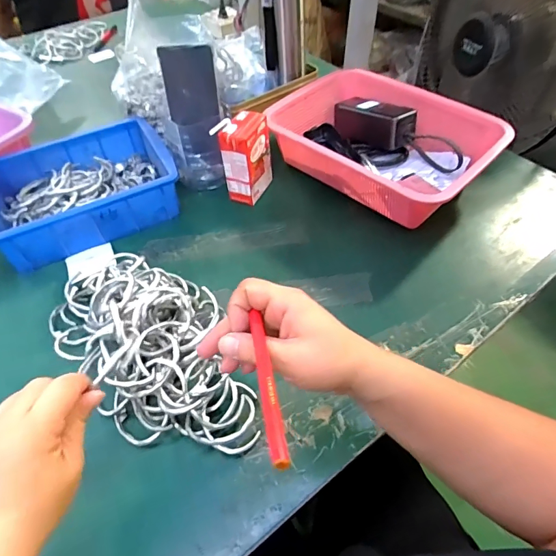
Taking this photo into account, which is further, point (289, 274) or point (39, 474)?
point (289, 274)

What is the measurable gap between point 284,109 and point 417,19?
1.351 metres

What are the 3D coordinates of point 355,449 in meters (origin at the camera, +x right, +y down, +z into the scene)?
(0.071, 0.156, 0.369)

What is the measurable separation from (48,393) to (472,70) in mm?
801

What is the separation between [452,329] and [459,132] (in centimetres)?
31.0

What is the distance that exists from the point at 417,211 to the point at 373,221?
70 millimetres

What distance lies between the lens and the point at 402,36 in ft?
5.823

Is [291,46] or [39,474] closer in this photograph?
[39,474]

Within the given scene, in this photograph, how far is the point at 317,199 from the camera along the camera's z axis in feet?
1.907

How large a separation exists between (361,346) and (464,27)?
693 millimetres

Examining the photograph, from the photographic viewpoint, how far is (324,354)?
0.914 ft

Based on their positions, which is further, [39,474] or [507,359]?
[507,359]

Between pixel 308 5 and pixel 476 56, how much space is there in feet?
4.232

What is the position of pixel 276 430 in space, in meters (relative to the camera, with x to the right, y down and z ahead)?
(-0.001, 0.083, 0.220)

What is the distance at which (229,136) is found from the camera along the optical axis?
50.9 cm

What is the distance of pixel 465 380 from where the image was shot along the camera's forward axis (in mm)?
1141

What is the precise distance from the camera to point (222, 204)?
594 mm

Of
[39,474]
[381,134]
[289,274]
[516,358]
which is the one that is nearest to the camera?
[39,474]

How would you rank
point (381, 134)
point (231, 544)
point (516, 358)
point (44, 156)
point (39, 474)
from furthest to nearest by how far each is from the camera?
point (516, 358)
point (381, 134)
point (44, 156)
point (231, 544)
point (39, 474)

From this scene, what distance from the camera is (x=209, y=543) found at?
32.6cm

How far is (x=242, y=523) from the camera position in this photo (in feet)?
1.096

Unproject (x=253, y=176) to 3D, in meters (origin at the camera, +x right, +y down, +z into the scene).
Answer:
(-0.034, -0.141, 0.563)

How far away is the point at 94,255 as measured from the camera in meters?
0.525
